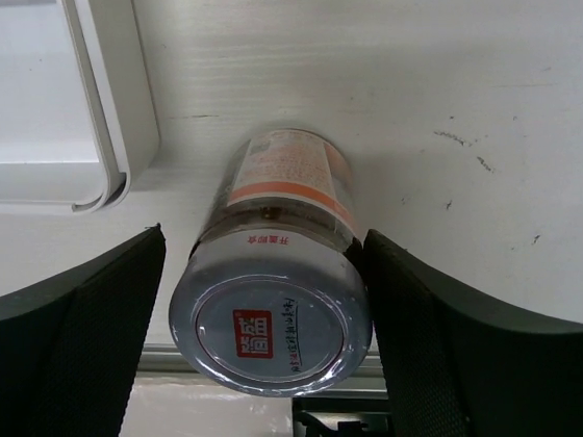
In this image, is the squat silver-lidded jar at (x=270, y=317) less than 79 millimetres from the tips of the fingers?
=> Yes.
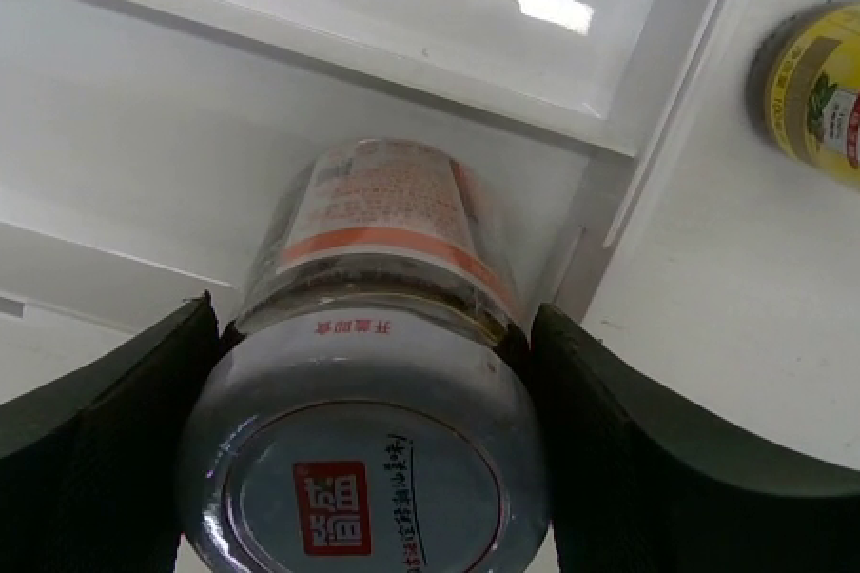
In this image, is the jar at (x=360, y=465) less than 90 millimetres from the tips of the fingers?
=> Yes.
